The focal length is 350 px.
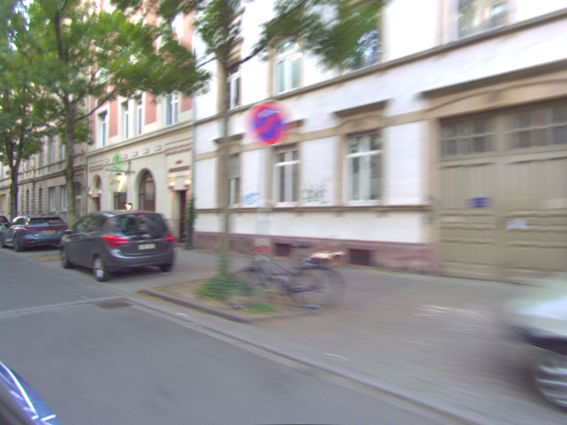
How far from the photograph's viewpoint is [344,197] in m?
9.33

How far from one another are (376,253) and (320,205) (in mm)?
2084

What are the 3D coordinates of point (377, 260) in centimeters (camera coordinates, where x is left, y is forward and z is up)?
(-228, 845, -114)

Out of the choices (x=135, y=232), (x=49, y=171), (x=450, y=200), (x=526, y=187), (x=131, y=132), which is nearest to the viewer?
(x=526, y=187)

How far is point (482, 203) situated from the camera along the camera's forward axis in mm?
7126

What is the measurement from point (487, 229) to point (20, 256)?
1451cm

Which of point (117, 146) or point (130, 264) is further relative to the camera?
point (117, 146)

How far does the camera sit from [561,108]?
625 centimetres

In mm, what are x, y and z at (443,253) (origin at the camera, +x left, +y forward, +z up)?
(-3540, 7646, -875)

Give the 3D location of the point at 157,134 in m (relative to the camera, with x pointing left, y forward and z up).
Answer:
(5.54, 15.85, 3.33)

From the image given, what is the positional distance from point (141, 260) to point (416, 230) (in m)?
6.24

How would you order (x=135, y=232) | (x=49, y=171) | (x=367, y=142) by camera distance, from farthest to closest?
(x=49, y=171), (x=367, y=142), (x=135, y=232)

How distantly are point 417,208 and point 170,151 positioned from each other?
11.2 metres

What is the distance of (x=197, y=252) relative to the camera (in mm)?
13158

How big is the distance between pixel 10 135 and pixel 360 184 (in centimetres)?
1827

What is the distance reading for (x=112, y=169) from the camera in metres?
19.5

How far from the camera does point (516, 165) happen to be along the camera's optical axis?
6702 millimetres

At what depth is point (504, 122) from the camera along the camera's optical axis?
22.5 feet

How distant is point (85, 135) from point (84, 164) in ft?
30.9

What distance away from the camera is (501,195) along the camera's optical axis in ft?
22.6

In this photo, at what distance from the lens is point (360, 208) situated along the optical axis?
8.76 m

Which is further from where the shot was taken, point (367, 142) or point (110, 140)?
point (110, 140)

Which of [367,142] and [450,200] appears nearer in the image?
[450,200]
